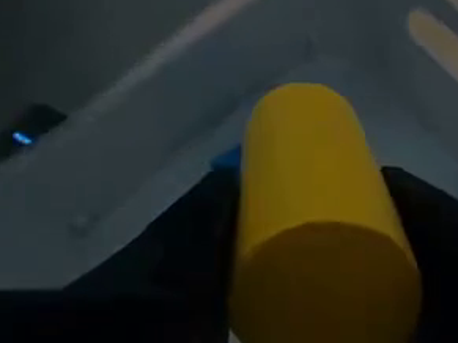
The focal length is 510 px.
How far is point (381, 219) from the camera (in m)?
0.078
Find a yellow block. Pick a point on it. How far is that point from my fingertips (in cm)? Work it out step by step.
Where the fingertips would meet: pixel (315, 196), depth: about 11.0 cm
Yellow block: pixel (325, 291), depth: about 7.8 cm
Forward = object depth - fingertip depth = 7.8 - 11.0 = -3.2 cm
Right of the fingertips: about -0.1 cm
Down from the fingertips: about 0.9 cm
Distance = sqrt(forward^2 + right^2 + down^2) = sqrt((-3.2)^2 + (-0.1)^2 + 0.9^2) = 3.3 cm
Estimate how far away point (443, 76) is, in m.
0.230
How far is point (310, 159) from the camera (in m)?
0.091
